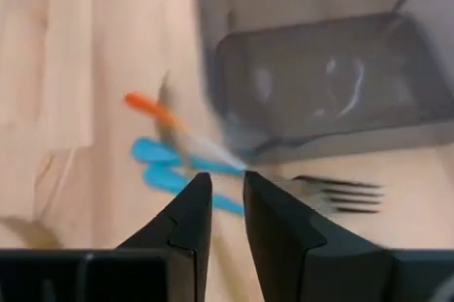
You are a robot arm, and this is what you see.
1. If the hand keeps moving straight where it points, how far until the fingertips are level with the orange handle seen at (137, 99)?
0.160 m
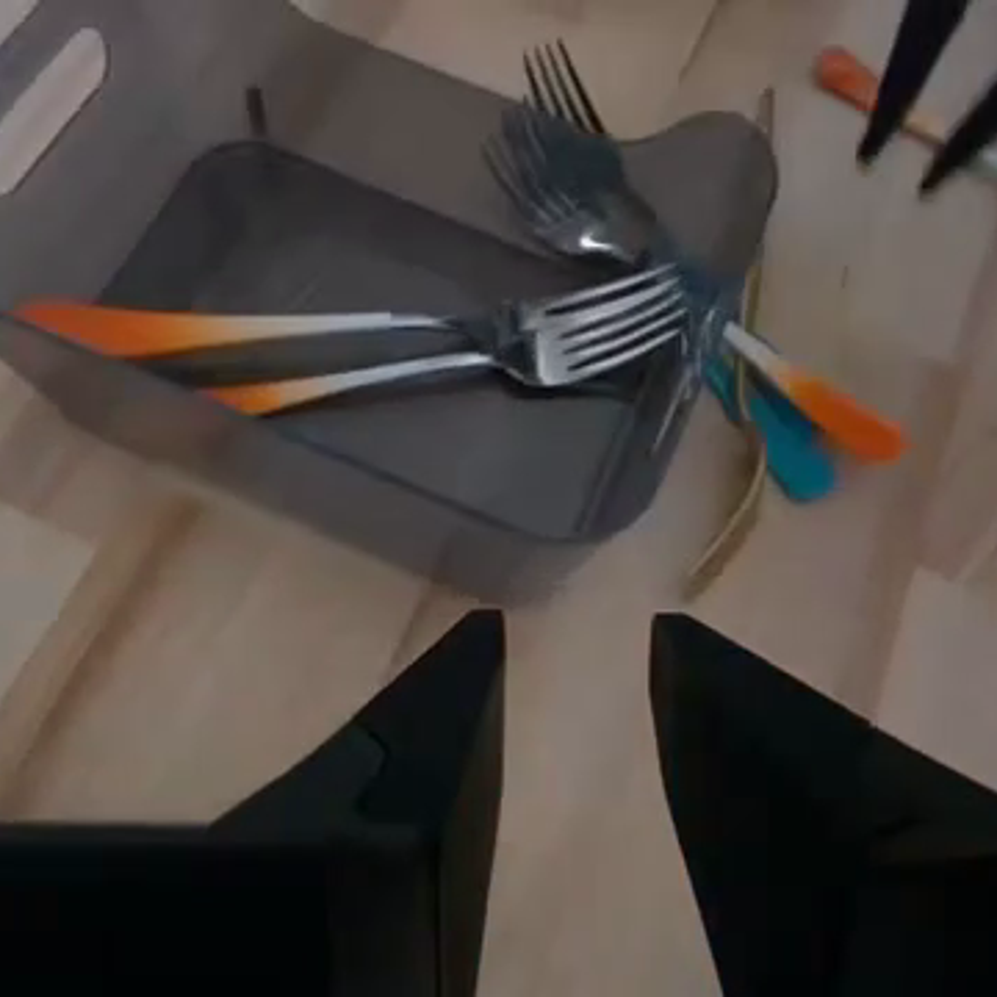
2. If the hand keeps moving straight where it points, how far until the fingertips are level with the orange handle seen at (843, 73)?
0.307 m
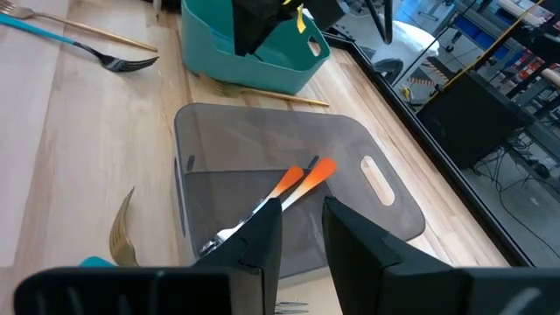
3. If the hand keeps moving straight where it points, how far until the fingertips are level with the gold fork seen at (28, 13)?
0.271 m
